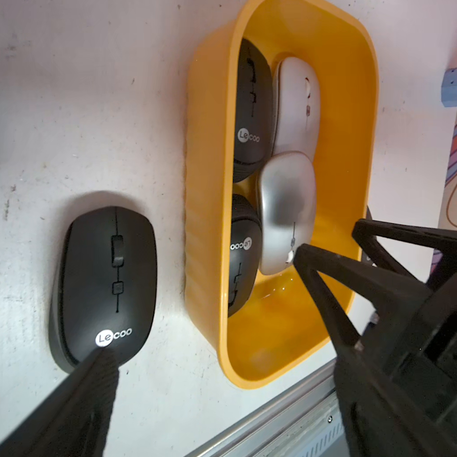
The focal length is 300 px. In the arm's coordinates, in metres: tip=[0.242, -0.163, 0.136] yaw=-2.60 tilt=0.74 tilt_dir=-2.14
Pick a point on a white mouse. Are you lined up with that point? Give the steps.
White mouse: pixel (295, 81)
Where the gripper would land, going straight down: (112, 268)
Error right in the picture ≈ 0.155 m
Error up in the picture ≈ 0.112 m
Picture right, in the arm's axes = (cos(yaw), sin(yaw)) = (cos(-2.60), sin(-2.60)) = (-0.857, -0.516)
Picture up, in the arm's axes = (-sin(yaw), cos(yaw)) = (0.516, -0.857)
Move = error right × picture right + error up × picture up = 0.155 × (-0.857, -0.516) + 0.112 × (0.516, -0.857) = (-0.075, -0.176) m
Goal = tip + move = (0.242, -0.163) + (-0.075, -0.176) = (0.167, -0.339) m
Length of the move = √((-0.075)² + (-0.176)²) = 0.191 m
Lined up (within 0.02 m)? 0.191 ≥ 0.02, so no
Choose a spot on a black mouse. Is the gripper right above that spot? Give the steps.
Black mouse: pixel (104, 294)
Where the gripper would land, going straight down: (112, 268)
Error right in the picture ≈ -0.006 m
Error up in the picture ≈ -0.013 m
Picture right, in the arm's axes = (cos(yaw), sin(yaw)) = (cos(-2.60), sin(-2.60)) = (-0.857, -0.516)
Picture up, in the arm's axes = (-sin(yaw), cos(yaw)) = (0.516, -0.857)
Move = error right × picture right + error up × picture up = -0.006 × (-0.857, -0.516) + (-0.013) × (0.516, -0.857) = (-0.002, 0.014) m
Goal = tip + move = (0.242, -0.163) + (-0.002, 0.014) = (0.240, -0.149) m
Length of the move = √((-0.002)² + 0.014²) = 0.014 m
Lined up (within 0.02 m)? 0.014 < 0.02, so yes
